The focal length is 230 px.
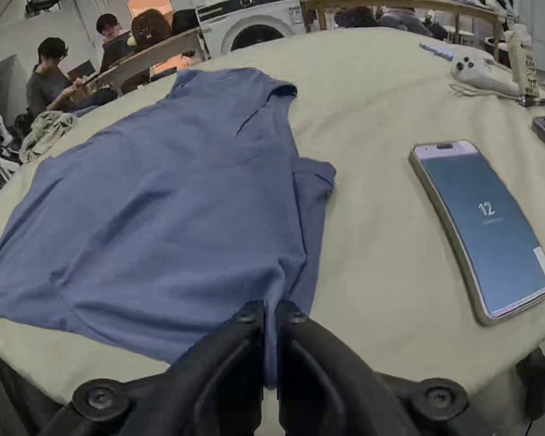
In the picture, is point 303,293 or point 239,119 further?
point 239,119

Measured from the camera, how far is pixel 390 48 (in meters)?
0.43

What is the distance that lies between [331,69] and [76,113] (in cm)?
181.9

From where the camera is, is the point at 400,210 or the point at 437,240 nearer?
the point at 437,240

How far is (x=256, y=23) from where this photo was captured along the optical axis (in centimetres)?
101.2

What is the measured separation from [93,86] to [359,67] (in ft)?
5.81

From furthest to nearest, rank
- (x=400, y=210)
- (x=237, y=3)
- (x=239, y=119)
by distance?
(x=237, y=3), (x=239, y=119), (x=400, y=210)

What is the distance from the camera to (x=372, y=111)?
0.763ft

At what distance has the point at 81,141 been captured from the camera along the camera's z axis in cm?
49.2

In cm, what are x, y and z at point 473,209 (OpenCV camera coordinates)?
(13.5, -0.3, 12.0)

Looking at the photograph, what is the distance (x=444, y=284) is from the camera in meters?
0.11

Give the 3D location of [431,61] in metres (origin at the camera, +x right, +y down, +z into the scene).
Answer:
(0.339, -0.320, 0.343)

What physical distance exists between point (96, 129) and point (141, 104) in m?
0.16

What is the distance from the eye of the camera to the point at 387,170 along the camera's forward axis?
172mm

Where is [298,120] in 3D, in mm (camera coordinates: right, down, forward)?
(30, -109, 248)

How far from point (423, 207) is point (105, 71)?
1794 millimetres

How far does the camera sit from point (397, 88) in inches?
10.37

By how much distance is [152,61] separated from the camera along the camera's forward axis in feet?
3.86

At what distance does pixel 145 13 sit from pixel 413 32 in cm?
234.4

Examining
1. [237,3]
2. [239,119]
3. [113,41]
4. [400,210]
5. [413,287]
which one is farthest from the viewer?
[113,41]

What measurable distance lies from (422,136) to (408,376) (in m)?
0.20

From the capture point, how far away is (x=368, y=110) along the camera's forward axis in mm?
236

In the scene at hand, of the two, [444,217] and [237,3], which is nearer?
[444,217]
